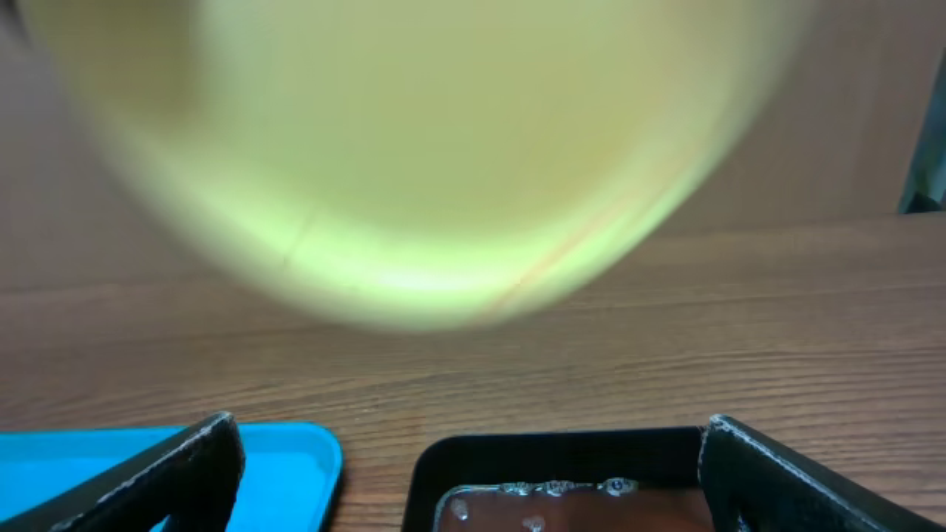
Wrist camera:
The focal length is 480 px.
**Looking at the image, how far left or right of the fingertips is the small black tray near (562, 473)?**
Just about 0.05 m right.

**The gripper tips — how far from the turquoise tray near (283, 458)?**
Close to 0.30 m.

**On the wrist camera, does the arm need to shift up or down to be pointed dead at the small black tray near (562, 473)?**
It's down.

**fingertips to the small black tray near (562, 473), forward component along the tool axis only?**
0.13 m in the pointing direction.

